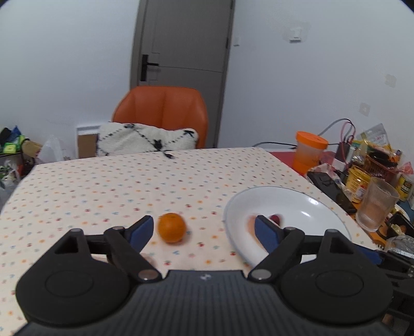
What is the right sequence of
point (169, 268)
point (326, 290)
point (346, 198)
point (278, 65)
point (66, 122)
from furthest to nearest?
point (66, 122) > point (278, 65) > point (346, 198) > point (169, 268) > point (326, 290)

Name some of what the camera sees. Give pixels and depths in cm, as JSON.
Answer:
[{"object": "orange chair", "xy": [162, 111], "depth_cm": 91.6}, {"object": "small orange", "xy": [171, 228], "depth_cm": 23.7}, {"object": "counter", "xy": [104, 186], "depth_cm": 34.6}]

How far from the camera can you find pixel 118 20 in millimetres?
1077

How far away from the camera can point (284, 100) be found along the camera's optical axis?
42.58 inches

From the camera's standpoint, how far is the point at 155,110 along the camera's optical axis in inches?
35.60

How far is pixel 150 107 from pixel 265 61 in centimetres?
88.6

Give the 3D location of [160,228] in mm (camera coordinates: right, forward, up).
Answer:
(-59, 238, -72)

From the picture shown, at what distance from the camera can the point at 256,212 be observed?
1.004ft

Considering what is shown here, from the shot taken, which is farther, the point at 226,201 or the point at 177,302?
the point at 226,201

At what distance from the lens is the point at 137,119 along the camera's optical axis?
884 millimetres

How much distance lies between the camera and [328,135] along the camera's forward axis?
830mm

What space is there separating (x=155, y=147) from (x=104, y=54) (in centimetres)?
110.3

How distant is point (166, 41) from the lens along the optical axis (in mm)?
1323

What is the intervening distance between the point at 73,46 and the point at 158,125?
3.783 feet

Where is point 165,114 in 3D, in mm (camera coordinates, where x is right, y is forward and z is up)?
(-201, 919, 292)

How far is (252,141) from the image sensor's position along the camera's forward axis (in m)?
1.457

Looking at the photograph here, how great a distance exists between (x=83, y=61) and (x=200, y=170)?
149.4 centimetres

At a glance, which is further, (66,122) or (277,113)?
(66,122)
